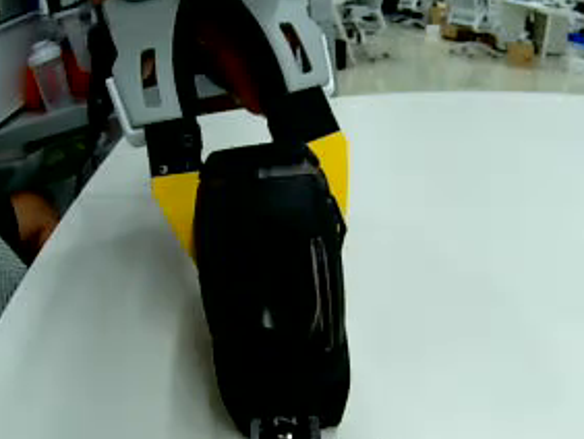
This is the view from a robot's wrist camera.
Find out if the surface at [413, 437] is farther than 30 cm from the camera No
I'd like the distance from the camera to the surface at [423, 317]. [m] 0.200 m.
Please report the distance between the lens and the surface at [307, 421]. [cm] Looks like 13.9 cm.
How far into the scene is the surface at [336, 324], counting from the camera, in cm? I'd estimate 13.9 cm.
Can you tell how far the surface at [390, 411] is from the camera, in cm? About 15.8 cm.
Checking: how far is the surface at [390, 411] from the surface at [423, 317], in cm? About 5.6 cm, straight-line.
